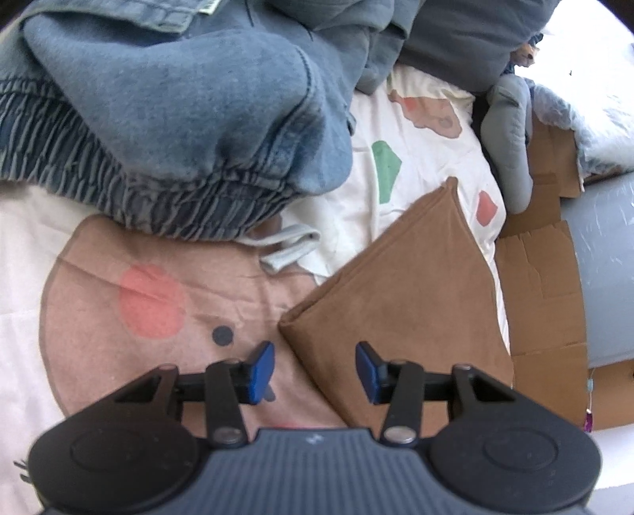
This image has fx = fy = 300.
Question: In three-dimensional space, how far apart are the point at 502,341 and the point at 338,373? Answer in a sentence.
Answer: That's roughly 405 mm.

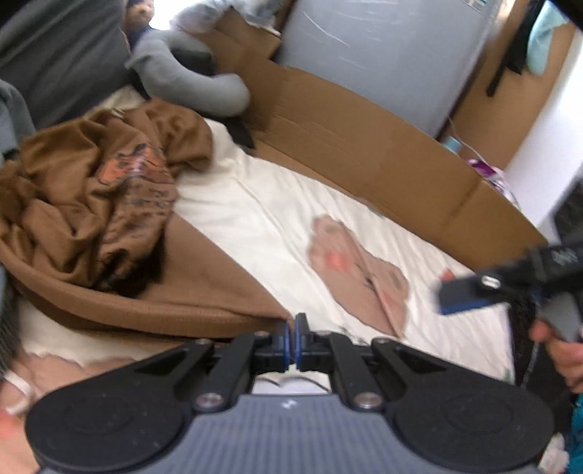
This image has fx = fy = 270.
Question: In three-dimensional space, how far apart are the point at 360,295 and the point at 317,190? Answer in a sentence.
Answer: That's roughly 235 mm.

